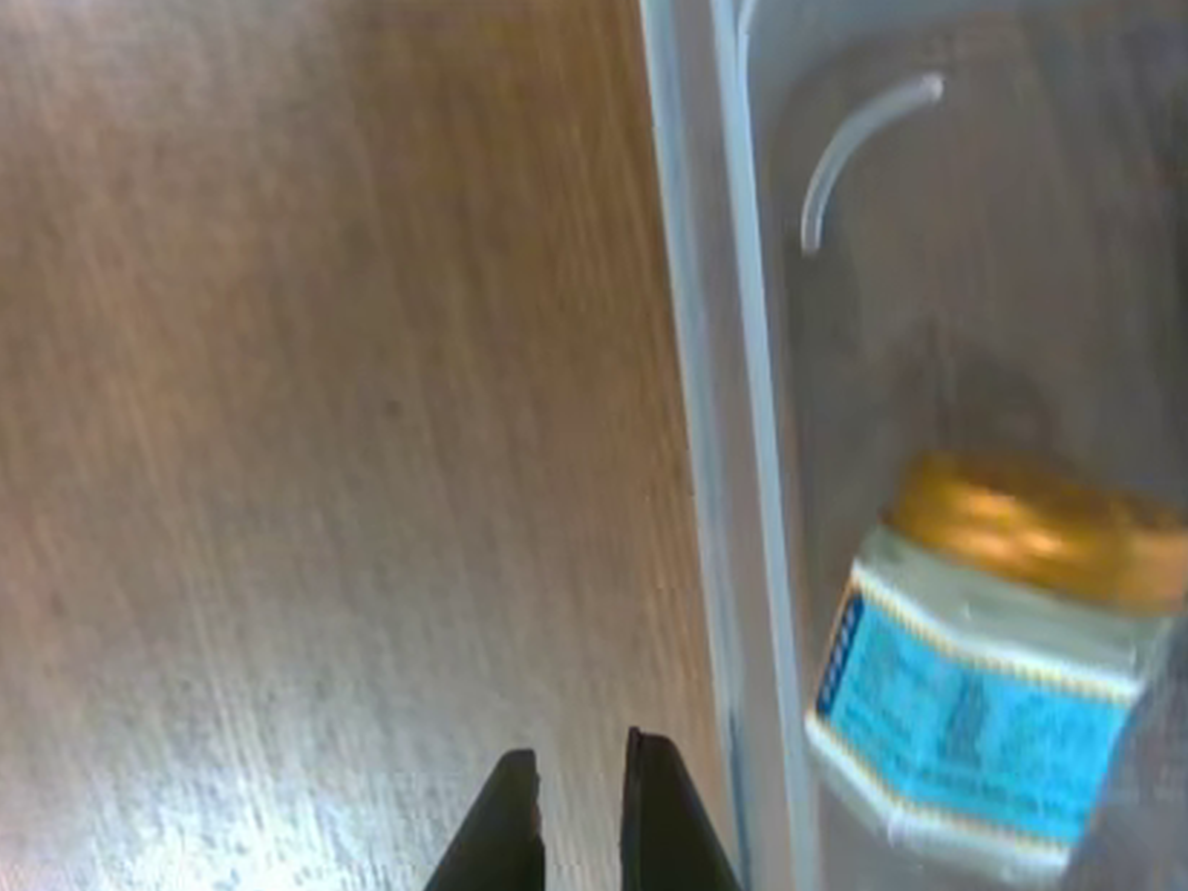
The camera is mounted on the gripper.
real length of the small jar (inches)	2.2
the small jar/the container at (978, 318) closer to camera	small jar
